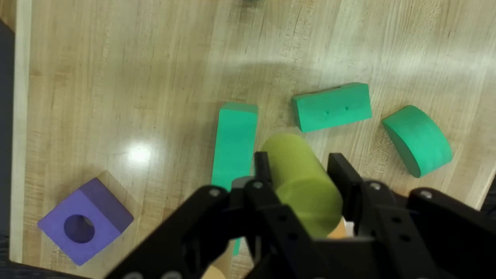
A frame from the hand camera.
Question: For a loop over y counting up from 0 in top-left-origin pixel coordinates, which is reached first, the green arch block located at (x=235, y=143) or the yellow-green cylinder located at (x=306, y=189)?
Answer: the green arch block

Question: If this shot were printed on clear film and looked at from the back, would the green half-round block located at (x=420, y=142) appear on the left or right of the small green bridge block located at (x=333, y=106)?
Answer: left

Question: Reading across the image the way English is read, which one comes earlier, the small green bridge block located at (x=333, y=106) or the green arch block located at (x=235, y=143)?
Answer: the green arch block

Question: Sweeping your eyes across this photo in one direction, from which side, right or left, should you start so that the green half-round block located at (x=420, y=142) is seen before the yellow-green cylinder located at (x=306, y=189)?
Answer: right

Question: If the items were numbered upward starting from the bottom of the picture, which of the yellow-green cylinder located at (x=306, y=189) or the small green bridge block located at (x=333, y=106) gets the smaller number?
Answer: the yellow-green cylinder

